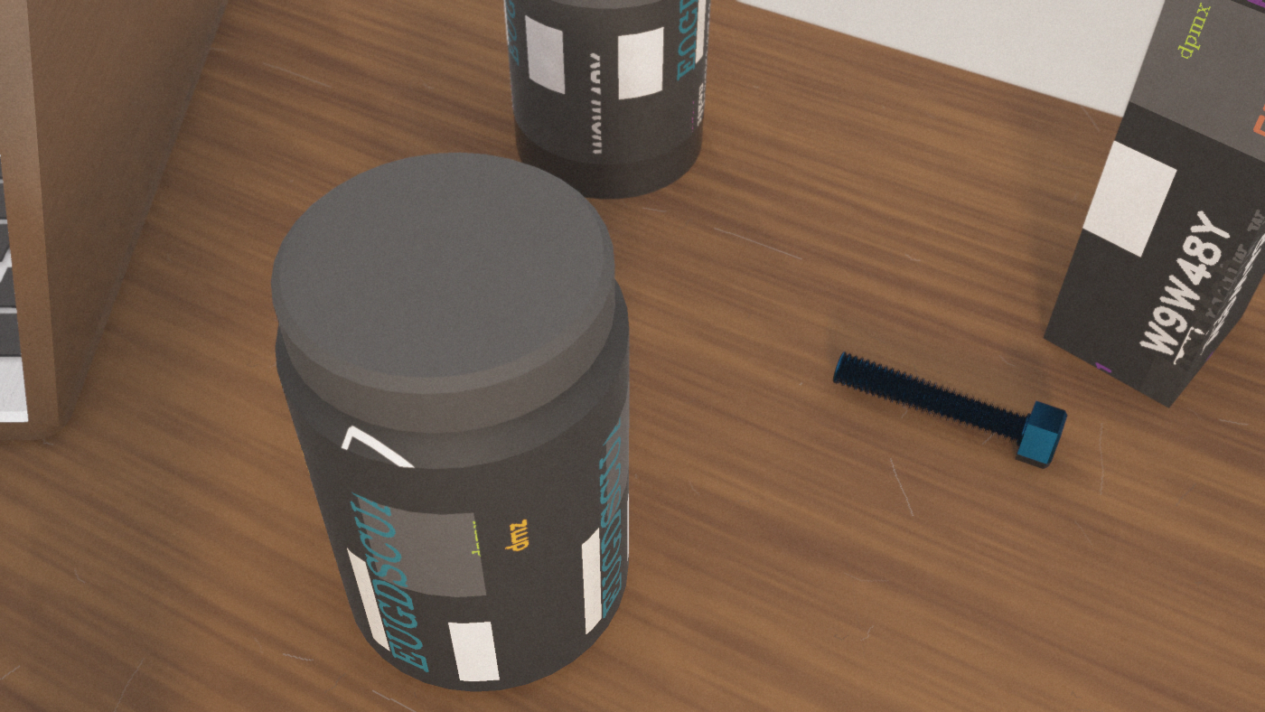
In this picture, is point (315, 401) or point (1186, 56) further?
point (1186, 56)

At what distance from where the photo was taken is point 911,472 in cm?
35.1

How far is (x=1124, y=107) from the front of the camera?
66.87 inches

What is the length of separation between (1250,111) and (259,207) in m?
0.293

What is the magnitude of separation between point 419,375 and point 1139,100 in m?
0.197

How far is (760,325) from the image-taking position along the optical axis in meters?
0.387

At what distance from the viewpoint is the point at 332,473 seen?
250 millimetres

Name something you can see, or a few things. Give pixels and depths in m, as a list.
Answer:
- bolt [906, 390]: 0.356 m

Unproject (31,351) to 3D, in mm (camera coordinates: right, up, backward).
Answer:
(-153, 1, -327)

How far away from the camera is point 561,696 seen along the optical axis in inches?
12.06

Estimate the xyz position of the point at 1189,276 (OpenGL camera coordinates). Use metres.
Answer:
(0.145, 0.021, -0.335)

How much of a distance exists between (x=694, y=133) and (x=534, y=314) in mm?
207

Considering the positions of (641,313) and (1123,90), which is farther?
(1123,90)

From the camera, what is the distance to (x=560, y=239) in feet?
0.810

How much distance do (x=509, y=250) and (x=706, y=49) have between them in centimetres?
18.8

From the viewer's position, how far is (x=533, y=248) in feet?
0.804

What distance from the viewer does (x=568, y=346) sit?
0.231 meters

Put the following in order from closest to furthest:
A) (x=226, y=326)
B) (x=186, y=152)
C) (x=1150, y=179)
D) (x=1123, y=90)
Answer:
(x=1150, y=179) → (x=226, y=326) → (x=186, y=152) → (x=1123, y=90)
